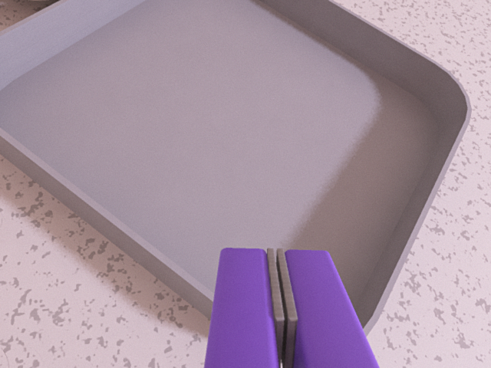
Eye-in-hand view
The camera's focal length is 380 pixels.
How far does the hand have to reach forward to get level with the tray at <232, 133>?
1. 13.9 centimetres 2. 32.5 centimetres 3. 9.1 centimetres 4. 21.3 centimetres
1
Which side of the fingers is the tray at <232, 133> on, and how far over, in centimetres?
1.7 centimetres to the left.
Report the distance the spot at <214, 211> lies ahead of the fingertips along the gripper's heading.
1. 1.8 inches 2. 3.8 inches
2
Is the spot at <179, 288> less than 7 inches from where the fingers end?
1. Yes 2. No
1
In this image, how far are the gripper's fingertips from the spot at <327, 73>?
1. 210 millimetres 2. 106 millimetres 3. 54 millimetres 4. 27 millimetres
1
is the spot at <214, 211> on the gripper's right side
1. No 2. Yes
1
